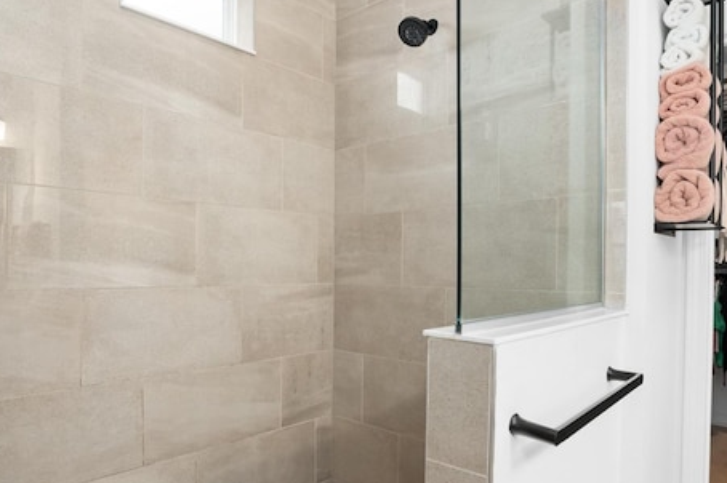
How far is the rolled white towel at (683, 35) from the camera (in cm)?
140.5
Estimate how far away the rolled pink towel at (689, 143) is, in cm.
138.0
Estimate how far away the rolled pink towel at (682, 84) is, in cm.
139.2
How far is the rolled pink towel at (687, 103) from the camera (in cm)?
138.2
